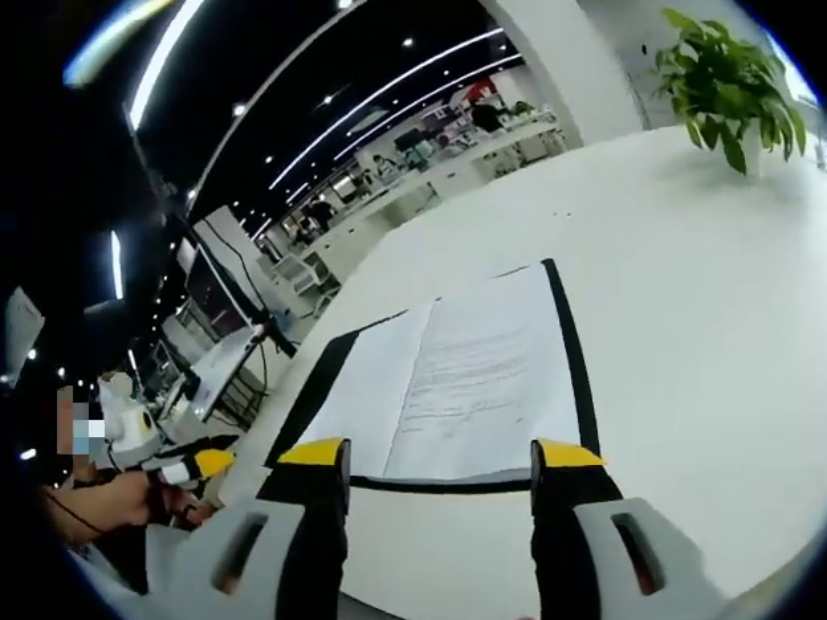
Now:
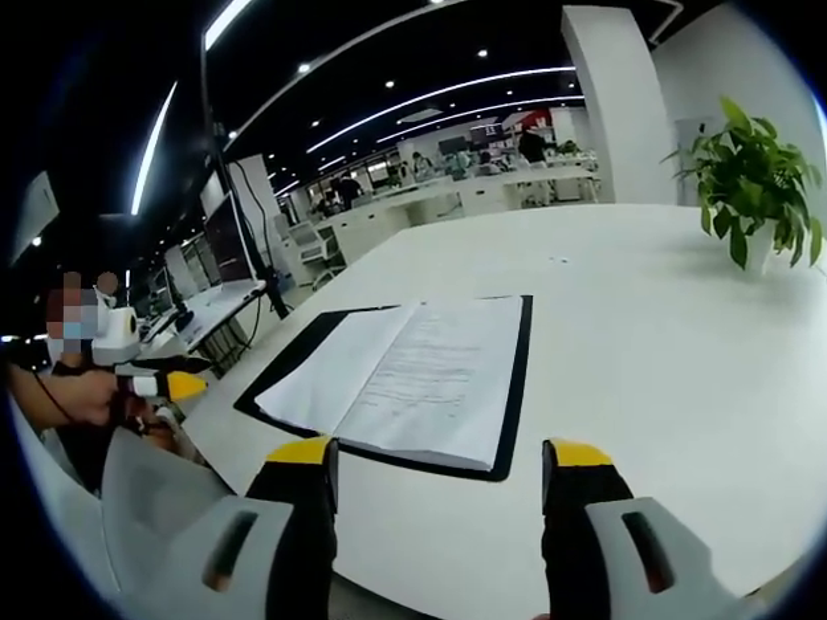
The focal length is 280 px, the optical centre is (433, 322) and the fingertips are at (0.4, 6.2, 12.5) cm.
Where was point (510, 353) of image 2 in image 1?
[555, 327]
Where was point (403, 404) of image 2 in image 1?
[454, 421]
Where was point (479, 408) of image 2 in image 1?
[545, 402]
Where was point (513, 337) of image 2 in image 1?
[551, 307]
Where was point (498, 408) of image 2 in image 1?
[567, 396]
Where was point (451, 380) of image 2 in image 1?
[501, 378]
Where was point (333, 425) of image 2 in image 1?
[380, 466]
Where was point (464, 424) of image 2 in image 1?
[535, 426]
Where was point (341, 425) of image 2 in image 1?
[389, 464]
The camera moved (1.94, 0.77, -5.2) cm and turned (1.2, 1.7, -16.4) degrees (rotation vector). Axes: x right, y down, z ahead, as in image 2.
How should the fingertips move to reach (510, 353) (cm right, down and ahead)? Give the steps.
In image 1: (555, 327)
Lens distortion: too large to triangulate
Depth by eye ≈ 33.7 cm
Right of the camera ≈ 9.5 cm
Down from the camera ≈ 3.7 cm
Offset = (right, down, depth) − fingertips = (9.5, 3.7, 33.7) − (0.4, 6.2, 12.5) = (9.1, -2.5, 21.2) cm
Would the fingertips close on that exact spot? no
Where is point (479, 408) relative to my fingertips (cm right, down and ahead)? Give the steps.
In image 1: (545, 402)
Lens distortion: too large to triangulate
Depth by eye ≈ 27.1 cm
Right of the camera ≈ 4.6 cm
Down from the camera ≈ 8.6 cm
Offset = (right, down, depth) − fingertips = (4.6, 8.6, 27.1) − (0.4, 6.2, 12.5) = (4.2, 2.4, 14.6) cm
Would the fingertips close on that exact spot? no
